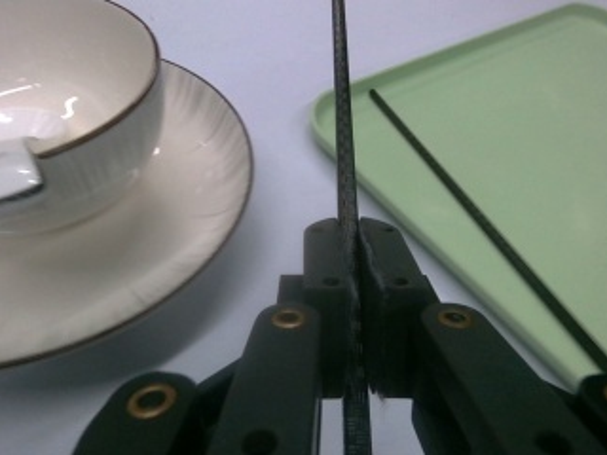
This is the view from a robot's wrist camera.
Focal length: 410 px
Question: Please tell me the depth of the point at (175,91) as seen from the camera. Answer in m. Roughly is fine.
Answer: 0.23 meters or so.

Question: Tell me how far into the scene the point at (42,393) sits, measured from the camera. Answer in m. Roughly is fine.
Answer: Close to 0.15 meters.

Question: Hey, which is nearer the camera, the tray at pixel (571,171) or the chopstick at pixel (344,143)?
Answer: The chopstick is in front.

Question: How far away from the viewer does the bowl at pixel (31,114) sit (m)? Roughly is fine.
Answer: It's about 0.19 meters away.

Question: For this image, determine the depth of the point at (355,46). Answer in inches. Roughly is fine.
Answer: Close to 13 inches.

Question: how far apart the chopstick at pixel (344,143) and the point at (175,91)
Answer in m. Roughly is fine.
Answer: approx 0.14 meters

